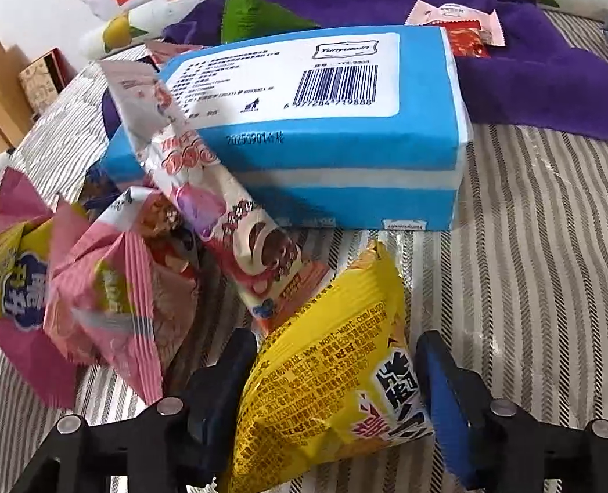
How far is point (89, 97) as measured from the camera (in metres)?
0.346

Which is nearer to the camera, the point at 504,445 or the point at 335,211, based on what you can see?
the point at 504,445

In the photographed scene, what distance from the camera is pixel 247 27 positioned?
0.794ft

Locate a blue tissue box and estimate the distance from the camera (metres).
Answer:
(318,118), 0.116 metres

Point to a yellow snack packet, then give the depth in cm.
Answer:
(324, 373), 8.4 cm

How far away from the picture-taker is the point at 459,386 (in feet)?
0.259

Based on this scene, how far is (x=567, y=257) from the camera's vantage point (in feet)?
0.408

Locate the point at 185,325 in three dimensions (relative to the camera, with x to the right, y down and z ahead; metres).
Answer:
(-0.048, 0.031, 0.136)

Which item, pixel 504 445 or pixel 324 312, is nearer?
pixel 504 445

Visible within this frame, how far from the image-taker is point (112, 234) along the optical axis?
113 mm

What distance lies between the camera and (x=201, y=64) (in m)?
0.160

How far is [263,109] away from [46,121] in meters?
0.416

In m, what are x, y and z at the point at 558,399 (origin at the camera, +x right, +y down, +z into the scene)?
(0.091, 0.056, 0.097)

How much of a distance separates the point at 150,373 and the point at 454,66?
166 mm

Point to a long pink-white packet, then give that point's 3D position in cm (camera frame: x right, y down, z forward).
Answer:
[208,182], at (-3.2, -2.1, 11.5)

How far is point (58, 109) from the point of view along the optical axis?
36.5 cm

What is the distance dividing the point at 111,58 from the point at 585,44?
0.572 metres

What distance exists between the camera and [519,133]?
0.169 metres

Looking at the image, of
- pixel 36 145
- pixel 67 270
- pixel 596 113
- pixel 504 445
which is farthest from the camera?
pixel 36 145

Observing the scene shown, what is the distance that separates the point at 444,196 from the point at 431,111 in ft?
0.108
